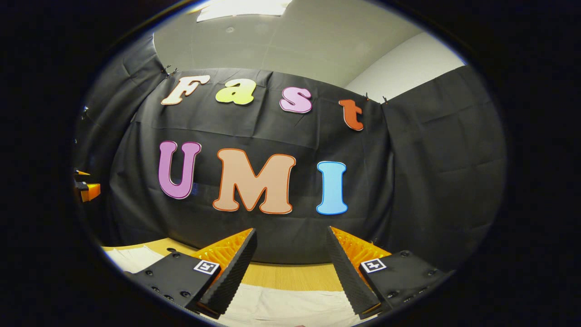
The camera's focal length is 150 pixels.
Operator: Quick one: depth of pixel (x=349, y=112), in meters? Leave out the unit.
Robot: 0.813
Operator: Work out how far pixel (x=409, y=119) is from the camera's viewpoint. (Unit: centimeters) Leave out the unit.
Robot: 72.7
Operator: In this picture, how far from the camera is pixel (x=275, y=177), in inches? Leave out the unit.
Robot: 24.2
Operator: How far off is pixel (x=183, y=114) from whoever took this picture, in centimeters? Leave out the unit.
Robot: 57.0
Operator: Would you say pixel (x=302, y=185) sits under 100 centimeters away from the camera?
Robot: Yep
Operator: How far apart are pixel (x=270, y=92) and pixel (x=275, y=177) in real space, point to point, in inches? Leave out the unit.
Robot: 21.1
